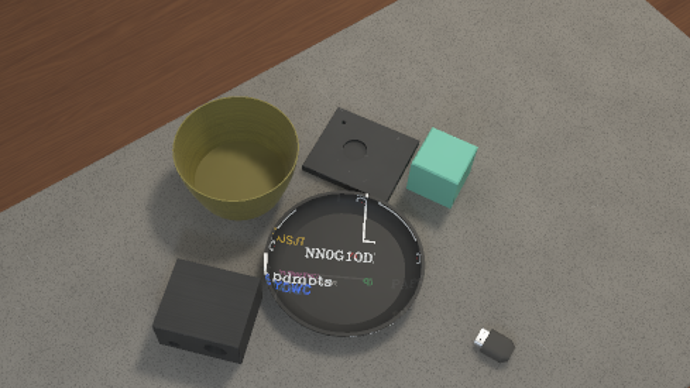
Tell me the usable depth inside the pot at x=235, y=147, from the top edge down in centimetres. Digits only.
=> 5.6
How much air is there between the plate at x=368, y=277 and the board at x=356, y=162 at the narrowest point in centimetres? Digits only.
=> 0.8
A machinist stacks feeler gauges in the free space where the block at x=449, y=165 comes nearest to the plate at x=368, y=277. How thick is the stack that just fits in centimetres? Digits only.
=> 3.4
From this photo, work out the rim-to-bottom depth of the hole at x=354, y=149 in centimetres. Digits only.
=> 0.4
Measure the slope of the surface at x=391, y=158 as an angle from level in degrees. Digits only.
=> 0
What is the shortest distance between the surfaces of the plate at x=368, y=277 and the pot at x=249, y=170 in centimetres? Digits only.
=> 1.4
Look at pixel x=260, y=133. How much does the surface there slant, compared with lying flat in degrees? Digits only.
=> 74
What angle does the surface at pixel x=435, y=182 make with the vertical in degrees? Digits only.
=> 1
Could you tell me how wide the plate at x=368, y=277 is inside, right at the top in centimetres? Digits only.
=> 14.1
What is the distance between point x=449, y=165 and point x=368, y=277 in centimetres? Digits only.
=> 12.9
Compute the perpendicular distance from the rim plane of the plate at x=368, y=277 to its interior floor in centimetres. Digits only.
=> 1.5
